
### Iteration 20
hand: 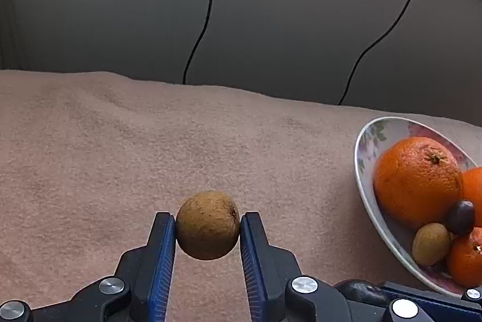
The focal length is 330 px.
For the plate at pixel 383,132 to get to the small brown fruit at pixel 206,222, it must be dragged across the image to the left.
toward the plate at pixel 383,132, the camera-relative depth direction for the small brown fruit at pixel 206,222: farther

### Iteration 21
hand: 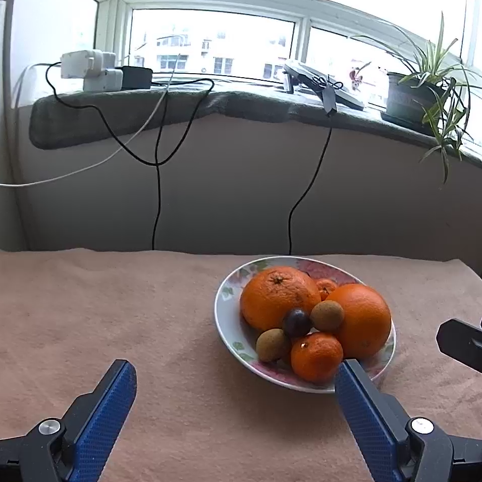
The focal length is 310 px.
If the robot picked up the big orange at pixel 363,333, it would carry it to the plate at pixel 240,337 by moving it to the left in the frame.
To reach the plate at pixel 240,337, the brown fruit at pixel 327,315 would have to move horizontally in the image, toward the left.
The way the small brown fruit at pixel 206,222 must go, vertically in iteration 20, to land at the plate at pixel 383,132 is up.
